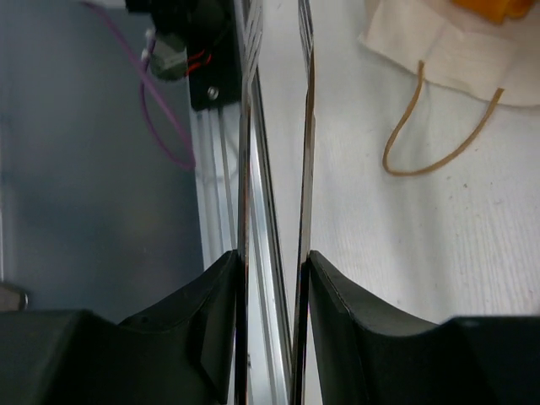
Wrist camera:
Operator: Hey, is the bag at (x=443, y=42) more than 0.6 m away from the gripper's fingertips if you measure in a straight line?
(a) No (b) Yes
Robot: (a) No
Operator: The location of the bag at (x=443, y=42): how do I move the brown loop handle at (x=447, y=159) there, using the camera's left/right, up/down and forward/back?
(a) left: 0.00 m, down: 0.11 m and back: 0.00 m (b) left: 0.00 m, up: 0.11 m and back: 0.00 m
Robot: (b) left: 0.00 m, up: 0.11 m and back: 0.00 m
